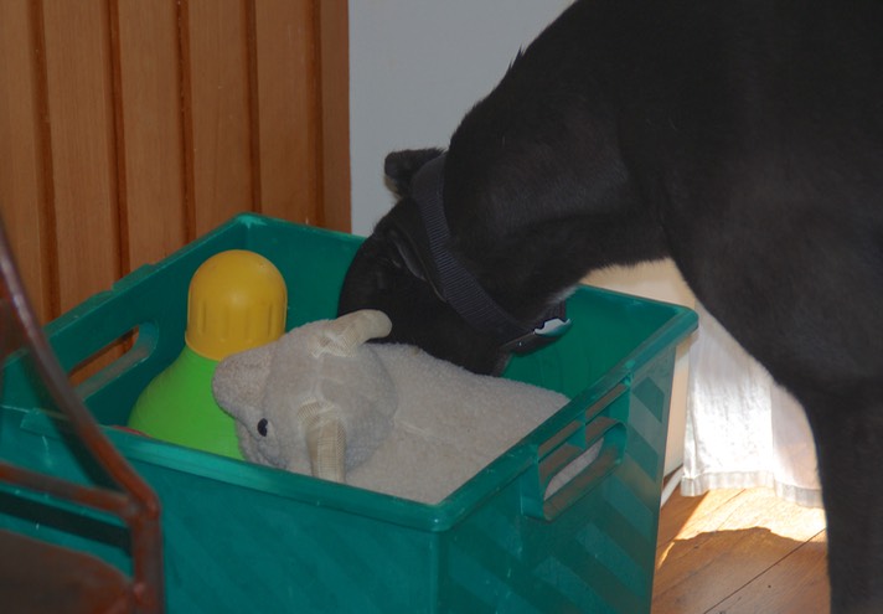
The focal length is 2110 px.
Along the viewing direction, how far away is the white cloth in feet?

7.9 feet

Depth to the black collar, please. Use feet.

6.5 feet

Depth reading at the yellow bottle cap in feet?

6.8 feet

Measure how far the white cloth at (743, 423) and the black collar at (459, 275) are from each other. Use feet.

1.8 feet

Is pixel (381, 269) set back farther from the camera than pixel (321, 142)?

No

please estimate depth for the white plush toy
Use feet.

6.3 feet

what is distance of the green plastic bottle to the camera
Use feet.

6.8 feet

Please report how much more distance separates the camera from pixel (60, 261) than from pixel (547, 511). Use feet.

1.0 feet

